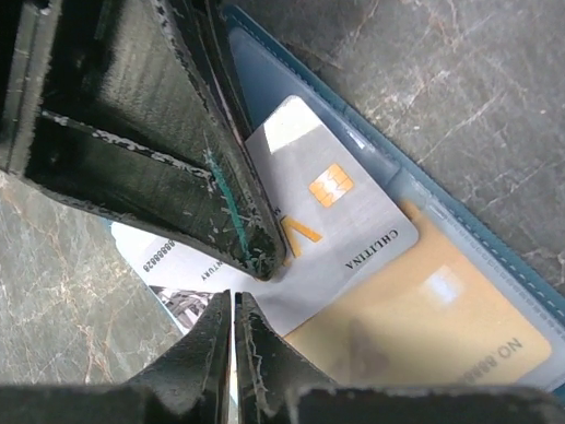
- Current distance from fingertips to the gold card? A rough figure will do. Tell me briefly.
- 6 cm, roughly.
